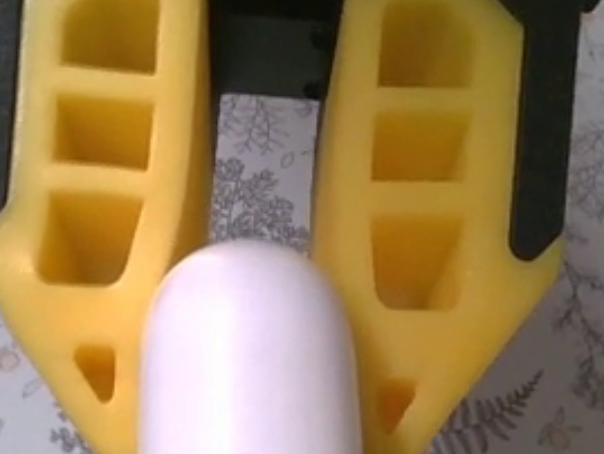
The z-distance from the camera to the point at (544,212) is 0.10 m.
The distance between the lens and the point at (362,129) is 0.10 m.
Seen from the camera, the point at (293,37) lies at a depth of 0.14 m.
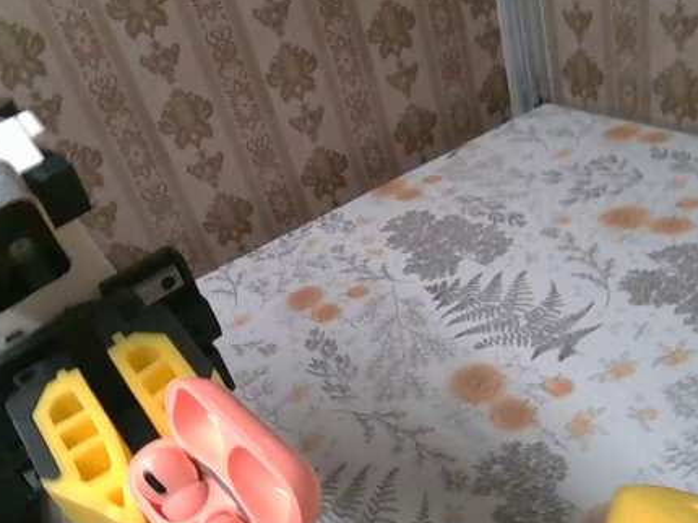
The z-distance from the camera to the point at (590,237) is 0.59 m.
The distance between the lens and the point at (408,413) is 0.47 m.
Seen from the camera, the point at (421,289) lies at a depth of 0.60 m.
